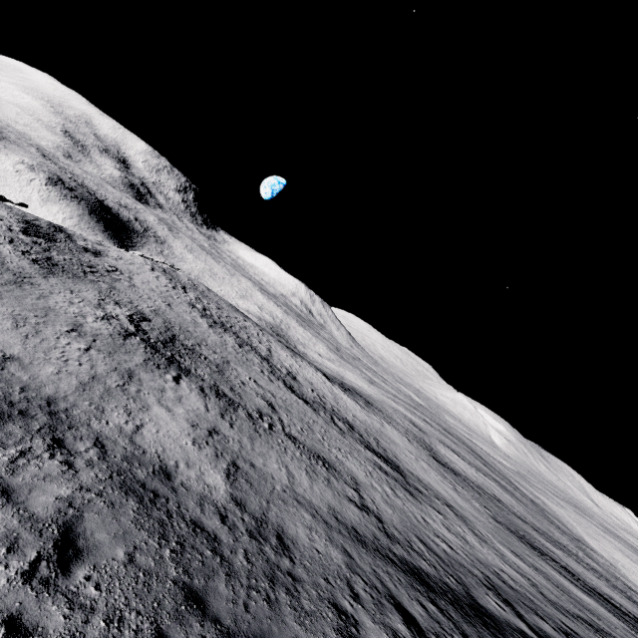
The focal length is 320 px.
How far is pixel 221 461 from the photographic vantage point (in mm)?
11844

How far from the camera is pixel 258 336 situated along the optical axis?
45.2 m

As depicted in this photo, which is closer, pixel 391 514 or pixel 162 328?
pixel 391 514

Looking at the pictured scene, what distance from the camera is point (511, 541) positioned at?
91.6ft

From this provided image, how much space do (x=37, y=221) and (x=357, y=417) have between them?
37259 mm

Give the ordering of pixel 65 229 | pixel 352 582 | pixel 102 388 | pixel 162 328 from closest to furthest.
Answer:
pixel 352 582
pixel 102 388
pixel 162 328
pixel 65 229

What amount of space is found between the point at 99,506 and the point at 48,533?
1.19 m

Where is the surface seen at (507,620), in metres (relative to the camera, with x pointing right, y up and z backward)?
(7.63, -12.19, -12.89)

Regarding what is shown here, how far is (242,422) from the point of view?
1636 centimetres

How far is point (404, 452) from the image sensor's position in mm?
36562

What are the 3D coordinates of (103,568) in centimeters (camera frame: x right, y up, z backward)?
(-376, -435, -555)

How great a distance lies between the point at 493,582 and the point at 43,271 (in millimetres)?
30696

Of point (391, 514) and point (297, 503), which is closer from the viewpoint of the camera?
point (297, 503)

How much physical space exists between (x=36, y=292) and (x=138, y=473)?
13060 mm

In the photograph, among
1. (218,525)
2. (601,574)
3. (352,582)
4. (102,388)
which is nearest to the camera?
(218,525)

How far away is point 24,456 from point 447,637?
1232 cm

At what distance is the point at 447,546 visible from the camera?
56.5 feet

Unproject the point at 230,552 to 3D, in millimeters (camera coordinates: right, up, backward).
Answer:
(-2150, -5696, -7773)

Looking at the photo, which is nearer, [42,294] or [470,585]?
[470,585]

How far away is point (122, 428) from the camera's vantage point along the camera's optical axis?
10375 mm

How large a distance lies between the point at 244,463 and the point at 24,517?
7.74m

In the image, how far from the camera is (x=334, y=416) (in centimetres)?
3148

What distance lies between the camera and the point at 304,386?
35.5 metres
